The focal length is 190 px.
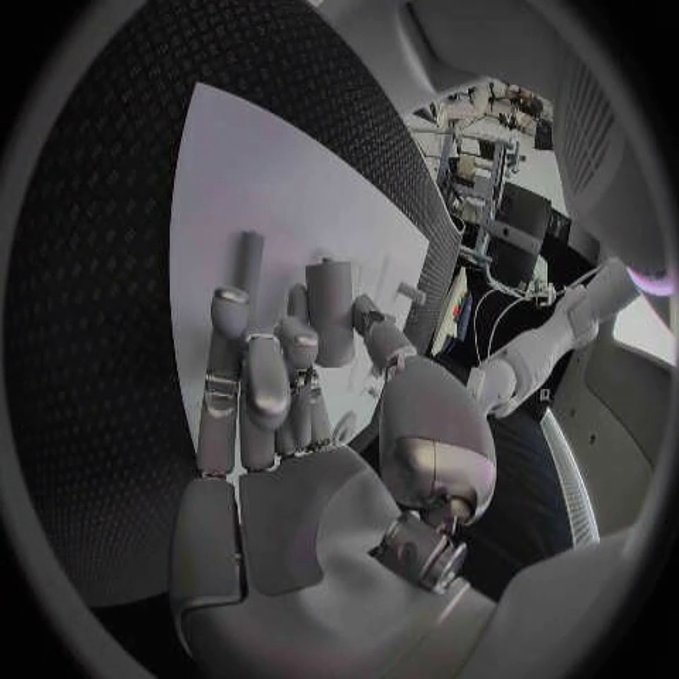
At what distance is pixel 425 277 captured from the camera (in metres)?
0.385

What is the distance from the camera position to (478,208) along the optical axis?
52.60 inches

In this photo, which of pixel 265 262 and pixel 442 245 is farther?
pixel 442 245

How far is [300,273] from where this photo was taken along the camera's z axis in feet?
0.489

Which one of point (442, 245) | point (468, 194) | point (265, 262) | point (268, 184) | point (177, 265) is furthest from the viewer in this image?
point (468, 194)

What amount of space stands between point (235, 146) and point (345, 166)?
0.093 meters

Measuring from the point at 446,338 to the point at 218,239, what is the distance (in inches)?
70.53

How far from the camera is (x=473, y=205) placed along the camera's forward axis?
4.522 ft

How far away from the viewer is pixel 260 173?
0.096 meters

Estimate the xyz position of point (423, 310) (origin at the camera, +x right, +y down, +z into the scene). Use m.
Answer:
(0.232, -0.057, 0.461)

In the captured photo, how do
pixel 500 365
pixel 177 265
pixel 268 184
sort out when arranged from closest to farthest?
pixel 177 265, pixel 268 184, pixel 500 365

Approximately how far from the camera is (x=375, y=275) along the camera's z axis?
22.8 centimetres

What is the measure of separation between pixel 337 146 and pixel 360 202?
0.050 meters

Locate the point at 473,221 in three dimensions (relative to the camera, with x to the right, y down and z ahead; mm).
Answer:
(1405, -951, 1483)

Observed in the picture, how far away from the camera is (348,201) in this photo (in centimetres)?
15.4

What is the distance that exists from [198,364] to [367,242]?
18.2cm

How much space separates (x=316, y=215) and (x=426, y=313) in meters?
0.448

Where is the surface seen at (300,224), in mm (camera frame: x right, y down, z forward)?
(-26, -69, 131)

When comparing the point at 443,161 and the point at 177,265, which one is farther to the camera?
the point at 443,161

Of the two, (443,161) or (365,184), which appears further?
(443,161)

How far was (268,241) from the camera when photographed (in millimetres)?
119

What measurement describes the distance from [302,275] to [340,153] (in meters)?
0.091

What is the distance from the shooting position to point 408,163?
0.199 metres
